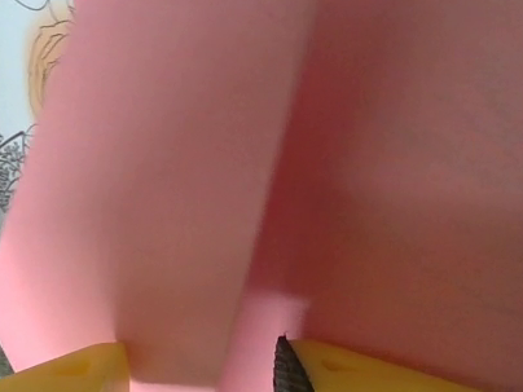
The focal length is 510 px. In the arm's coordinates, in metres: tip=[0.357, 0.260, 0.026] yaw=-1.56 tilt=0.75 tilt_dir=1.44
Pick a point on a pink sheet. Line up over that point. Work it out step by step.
Pink sheet: at (416, 239)
Going straight down, the gripper lands at: (239, 337)
Error right in the picture ≈ 0.030 m
Error up in the picture ≈ 0.030 m
Picture right, in the arm's axes = (cos(yaw), sin(yaw)) = (cos(-1.56), sin(-1.56)) = (0.011, -1.000)
Picture up, in the arm's axes = (-sin(yaw), cos(yaw)) = (1.000, 0.011)
Move = error right × picture right + error up × picture up = 0.030 × (0.011, -1.000) + 0.030 × (1.000, 0.011) = (0.030, -0.030) m
New position = tip + move = (0.357, 0.260) + (0.030, -0.030) = (0.387, 0.230) m
Length of the move = √(0.030² + (-0.030)²) = 0.042 m
Already lined up (within 0.02 m)? 0.042 ≥ 0.02, so no
